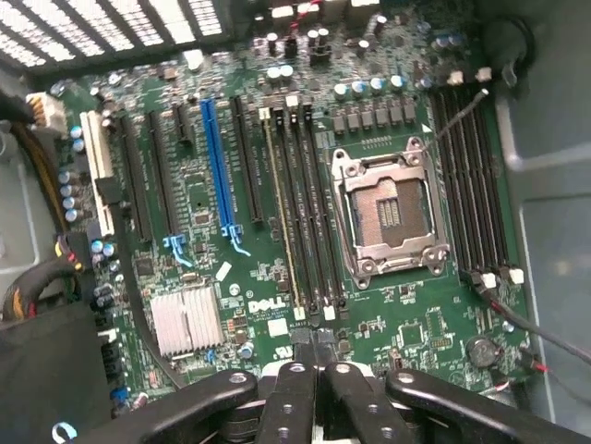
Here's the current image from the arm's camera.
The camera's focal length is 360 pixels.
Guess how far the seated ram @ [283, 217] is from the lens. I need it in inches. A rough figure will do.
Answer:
About 10in from the camera.
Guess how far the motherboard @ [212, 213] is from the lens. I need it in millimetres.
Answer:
That's 263mm.
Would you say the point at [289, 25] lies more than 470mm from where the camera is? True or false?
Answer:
False
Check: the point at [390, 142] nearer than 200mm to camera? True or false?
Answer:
False
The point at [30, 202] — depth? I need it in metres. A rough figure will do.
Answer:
0.24m.
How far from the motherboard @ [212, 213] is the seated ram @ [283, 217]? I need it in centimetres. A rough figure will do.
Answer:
That's roughly 5cm.
